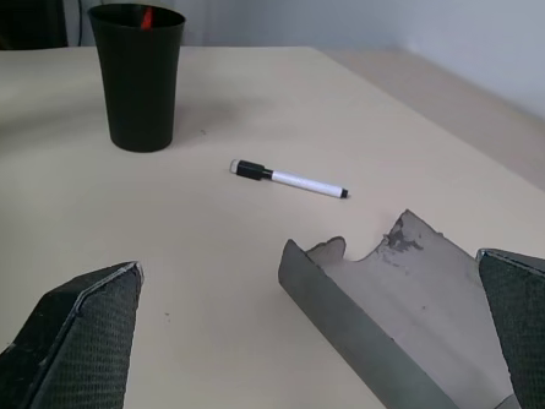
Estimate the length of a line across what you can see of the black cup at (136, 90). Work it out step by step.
True size ≈ 13.1 cm
Edges: (136, 4), (136, 151)
Apparent size = 151 - 4 = 147 px
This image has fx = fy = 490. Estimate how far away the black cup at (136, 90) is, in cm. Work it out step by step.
Distance from the camera = focal length × true size / apparent size = 490 × 13.1 / 147 = 43.7 cm
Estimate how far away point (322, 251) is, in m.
0.324
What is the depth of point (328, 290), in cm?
28.0
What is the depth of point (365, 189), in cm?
44.3
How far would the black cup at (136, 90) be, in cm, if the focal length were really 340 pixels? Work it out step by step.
Distance from the camera = focal length × true size / apparent size = 340 × 13.1 / 147 = 30.3 cm
